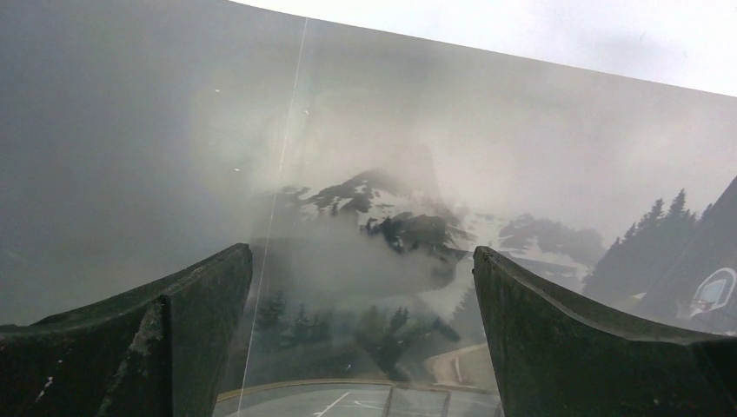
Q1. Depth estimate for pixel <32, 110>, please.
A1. 15 cm

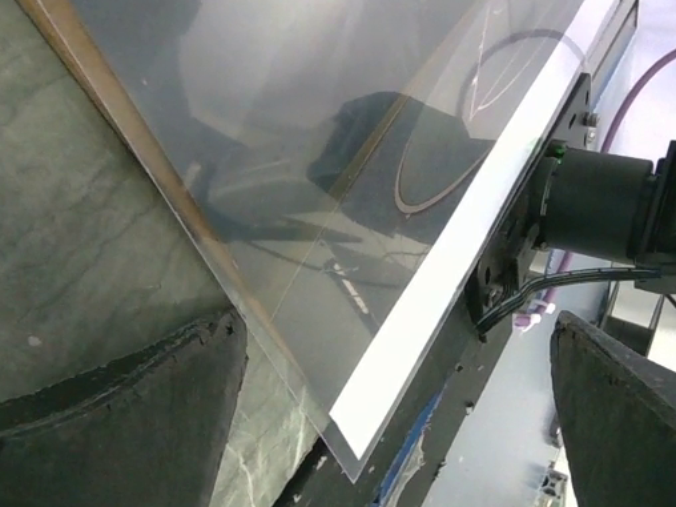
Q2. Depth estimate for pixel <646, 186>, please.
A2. 29 cm

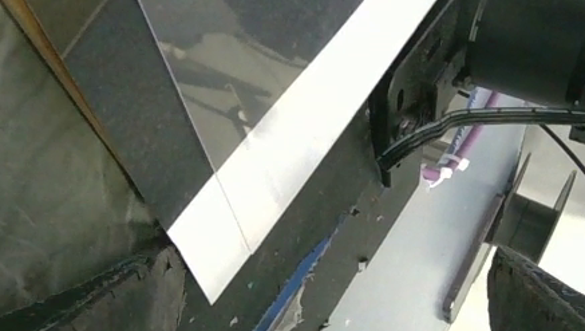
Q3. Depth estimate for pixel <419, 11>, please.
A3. 24 cm

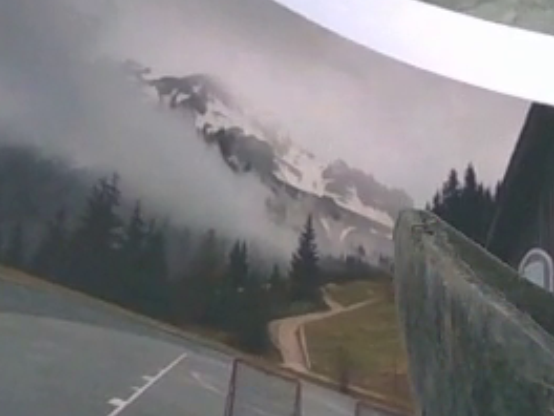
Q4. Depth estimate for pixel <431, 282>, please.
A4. 13 cm

